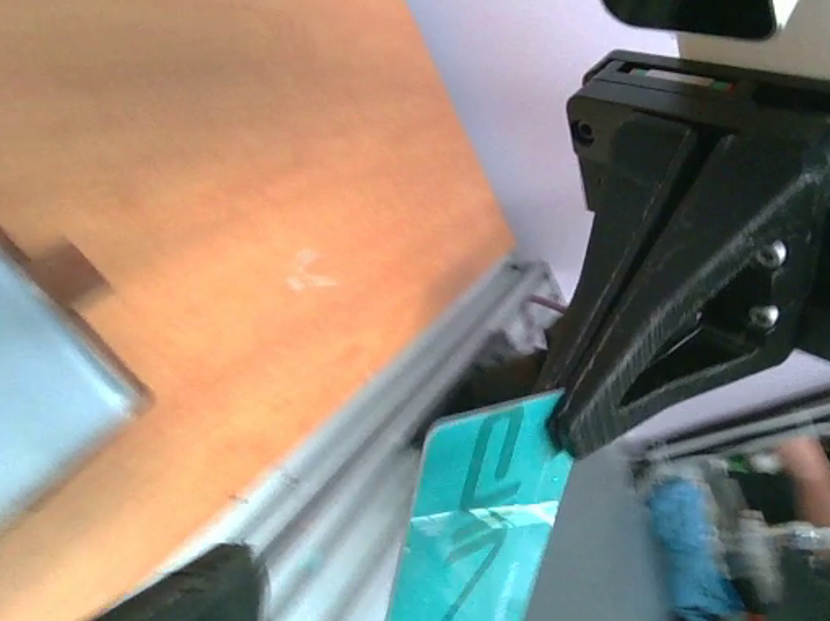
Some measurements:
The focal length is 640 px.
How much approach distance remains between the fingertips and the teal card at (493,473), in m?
0.030 m or so.
